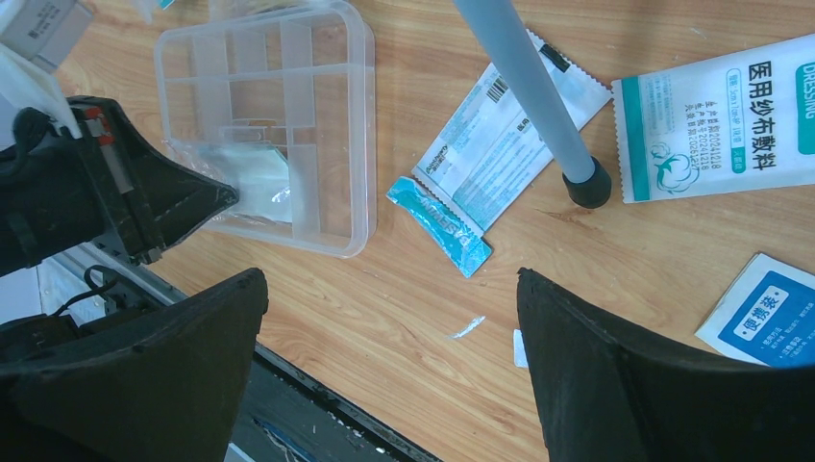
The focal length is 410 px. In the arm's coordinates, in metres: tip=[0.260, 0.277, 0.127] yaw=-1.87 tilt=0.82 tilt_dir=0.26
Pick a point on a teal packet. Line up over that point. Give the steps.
Teal packet: at (468, 250)
Going straight down, the gripper lands at: (488, 224)
Offset right in the image: about -0.011 m
Offset up in the image: about -0.017 m
Image right, in the arm's axes = (cos(yaw), sin(yaw)) = (cos(-1.87), sin(-1.87)) = (-0.295, -0.956)
Image up, in the arm's axes = (-sin(yaw), cos(yaw)) = (0.956, -0.295)
Move = offset right * image right + offset up * image up = -0.011 * (-0.295, -0.956) + (-0.017) * (0.956, -0.295) = (-0.013, 0.016) m
Target = tip + move = (0.260, 0.277) + (-0.013, 0.016) = (0.247, 0.293) m
Distance to move = sqrt((-0.013)^2 + 0.016^2) = 0.021 m
Lined up to begin with (within 0.02 m)? 0.021 >= 0.02, so no
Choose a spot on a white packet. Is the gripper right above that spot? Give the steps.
White packet: at (487, 154)
Going straight down, the gripper lands at: (488, 224)
Offset right in the image: about -0.001 m
Offset up in the image: about 0.041 m
Image right, in the arm's axes = (cos(yaw), sin(yaw)) = (cos(-1.87), sin(-1.87)) = (-0.295, -0.956)
Image up, in the arm's axes = (-sin(yaw), cos(yaw)) = (0.956, -0.295)
Move = offset right * image right + offset up * image up = -0.001 * (-0.295, -0.956) + 0.041 * (0.956, -0.295) = (0.039, -0.011) m
Target = tip + move = (0.260, 0.277) + (0.039, -0.011) = (0.299, 0.266) m
Distance to move = sqrt(0.039^2 + (-0.011)^2) = 0.041 m
Lined up (within 0.02 m)? 0.041 >= 0.02, so no
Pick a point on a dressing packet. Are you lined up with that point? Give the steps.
Dressing packet: at (714, 115)
Going straight down, the gripper lands at: (488, 224)
Offset right in the image: about 0.102 m
Offset up in the image: about 0.057 m
Image right, in the arm's axes = (cos(yaw), sin(yaw)) = (cos(-1.87), sin(-1.87)) = (-0.295, -0.956)
Image up, in the arm's axes = (-sin(yaw), cos(yaw)) = (0.956, -0.295)
Move = offset right * image right + offset up * image up = 0.102 * (-0.295, -0.956) + 0.057 * (0.956, -0.295) = (0.024, -0.114) m
Target = tip + move = (0.260, 0.277) + (0.024, -0.114) = (0.284, 0.163) m
Distance to move = sqrt(0.024^2 + (-0.114)^2) = 0.116 m
Lined up (within 0.02 m)? 0.116 >= 0.02, so no
